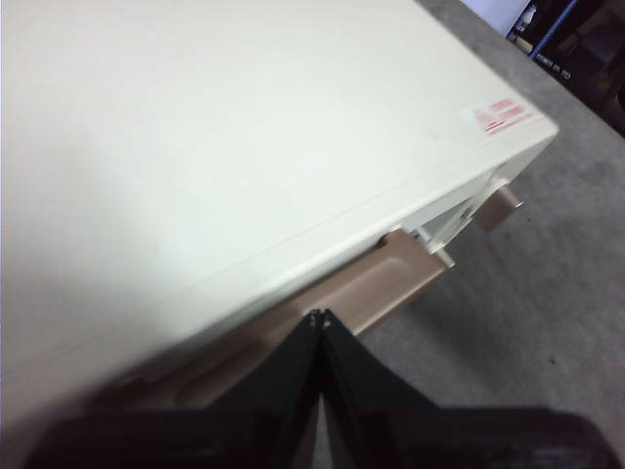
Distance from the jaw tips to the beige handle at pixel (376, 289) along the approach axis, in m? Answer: Approx. 0.043 m
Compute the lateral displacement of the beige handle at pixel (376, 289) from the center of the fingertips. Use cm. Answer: Right by 2.0 cm
